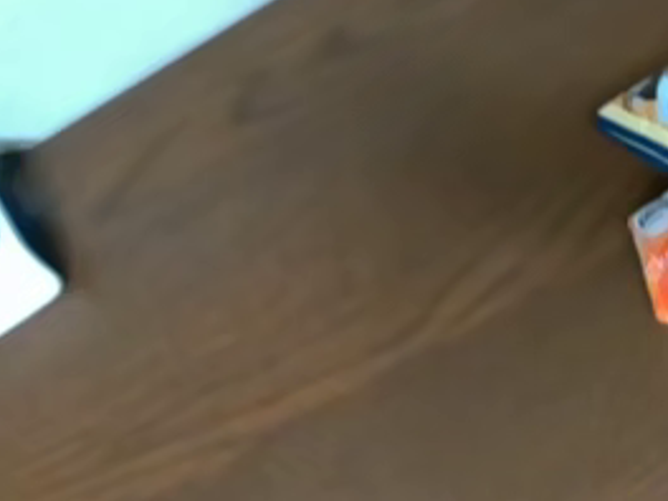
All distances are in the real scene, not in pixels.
1. Estimate the distance that separates point column 163, row 89 and point column 616, row 39. A rough figure will do.
365 millimetres
2. Depth to point column 269, row 39, please. A rough figure will do.
693 millimetres
3. what's the real distance point column 178, row 320 to point column 173, row 383
A rough figure will do.
49 millimetres
